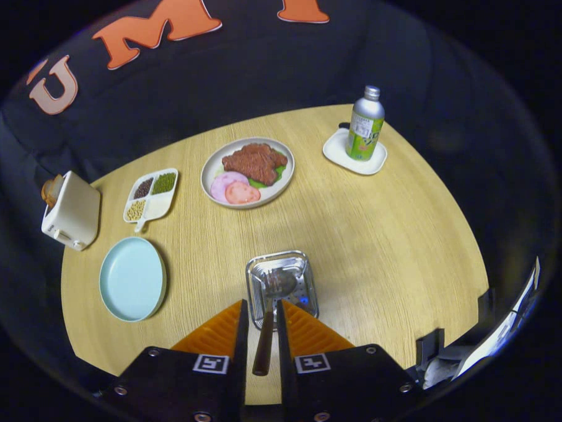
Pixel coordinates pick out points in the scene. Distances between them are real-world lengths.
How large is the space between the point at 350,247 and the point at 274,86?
1.847 feet

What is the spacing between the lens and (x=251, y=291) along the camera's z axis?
28.4cm

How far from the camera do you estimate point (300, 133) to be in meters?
0.505

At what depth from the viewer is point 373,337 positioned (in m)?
0.236

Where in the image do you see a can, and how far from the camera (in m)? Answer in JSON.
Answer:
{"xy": [365, 123], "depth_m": 0.332}

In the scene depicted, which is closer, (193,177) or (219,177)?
(219,177)

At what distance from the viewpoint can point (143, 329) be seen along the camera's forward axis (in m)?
0.268

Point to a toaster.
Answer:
(71, 211)

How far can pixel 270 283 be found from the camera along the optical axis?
0.285 metres

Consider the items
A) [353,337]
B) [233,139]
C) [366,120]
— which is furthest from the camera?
[233,139]

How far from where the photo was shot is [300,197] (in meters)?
0.392

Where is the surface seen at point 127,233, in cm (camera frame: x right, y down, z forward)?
(-37.8, 5.8, 39.8)

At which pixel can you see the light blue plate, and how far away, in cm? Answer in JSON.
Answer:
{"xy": [133, 278], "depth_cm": 32.3}

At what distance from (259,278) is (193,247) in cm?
15.6

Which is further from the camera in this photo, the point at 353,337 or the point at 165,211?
the point at 165,211

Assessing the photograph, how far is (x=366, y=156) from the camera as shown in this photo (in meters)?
0.410

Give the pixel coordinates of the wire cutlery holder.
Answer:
[304,270]

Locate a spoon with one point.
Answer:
[264, 345]

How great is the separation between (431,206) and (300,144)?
0.350 metres

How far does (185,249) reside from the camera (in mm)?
357

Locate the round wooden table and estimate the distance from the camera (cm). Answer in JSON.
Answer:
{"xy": [387, 238], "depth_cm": 32.6}

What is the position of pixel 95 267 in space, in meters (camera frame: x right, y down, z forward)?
(-0.493, 0.168, 0.350)

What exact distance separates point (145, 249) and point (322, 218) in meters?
0.365
